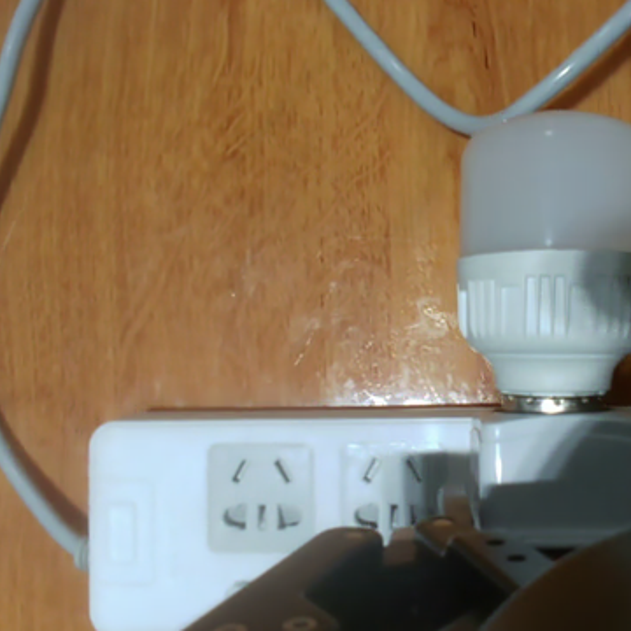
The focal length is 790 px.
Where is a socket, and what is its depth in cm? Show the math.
Pixel: (260, 474)
Edge pixels: (262, 444), (262, 551)
Size in pixels = 551 - 444 = 107 px
Actual size ≈ 3.3 cm
Depth = focal length × actual size / size in pixels = 790 × 3.3 / 107 = 24.4 cm
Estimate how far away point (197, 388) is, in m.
0.286
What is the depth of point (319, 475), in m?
0.248
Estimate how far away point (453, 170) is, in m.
0.280
